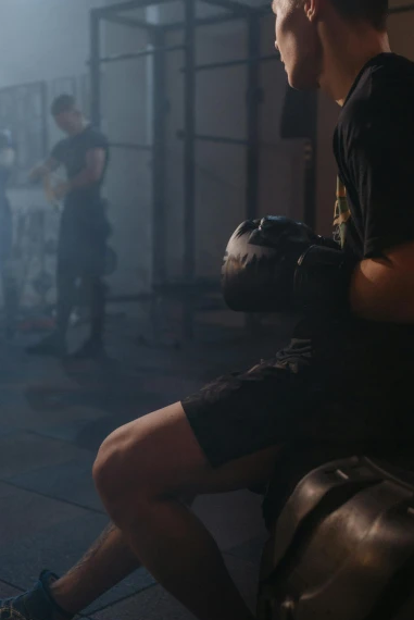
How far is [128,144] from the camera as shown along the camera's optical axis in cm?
669

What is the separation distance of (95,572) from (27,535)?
930 millimetres

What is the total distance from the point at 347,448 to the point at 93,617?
97 centimetres

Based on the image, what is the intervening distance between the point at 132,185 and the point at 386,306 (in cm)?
625

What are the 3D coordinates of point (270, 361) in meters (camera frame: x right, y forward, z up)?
(0.11, 1.43, -0.09)

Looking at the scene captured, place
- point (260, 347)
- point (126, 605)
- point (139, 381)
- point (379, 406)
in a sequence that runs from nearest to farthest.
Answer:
point (379, 406) < point (126, 605) < point (139, 381) < point (260, 347)

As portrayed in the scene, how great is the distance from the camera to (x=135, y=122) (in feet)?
23.5

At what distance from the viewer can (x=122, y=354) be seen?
18.3ft

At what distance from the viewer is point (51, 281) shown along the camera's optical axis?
766cm

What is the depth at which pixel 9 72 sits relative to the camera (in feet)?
27.8

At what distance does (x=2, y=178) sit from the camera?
6.49 m

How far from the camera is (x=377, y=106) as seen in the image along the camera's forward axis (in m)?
1.20

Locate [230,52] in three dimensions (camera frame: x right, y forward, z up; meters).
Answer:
(0.20, 6.61, 2.11)

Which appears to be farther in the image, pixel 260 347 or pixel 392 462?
pixel 260 347

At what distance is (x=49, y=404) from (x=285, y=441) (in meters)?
2.95

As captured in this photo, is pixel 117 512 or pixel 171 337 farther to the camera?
pixel 171 337

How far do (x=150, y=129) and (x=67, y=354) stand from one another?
2.49m

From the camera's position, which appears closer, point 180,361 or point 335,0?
point 335,0

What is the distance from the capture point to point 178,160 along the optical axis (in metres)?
7.02

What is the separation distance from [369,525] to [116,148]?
21.7 feet

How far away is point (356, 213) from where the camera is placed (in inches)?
50.9

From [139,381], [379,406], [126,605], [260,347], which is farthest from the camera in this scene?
[260,347]

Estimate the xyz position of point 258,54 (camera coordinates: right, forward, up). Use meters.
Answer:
(0.39, 6.13, 1.94)
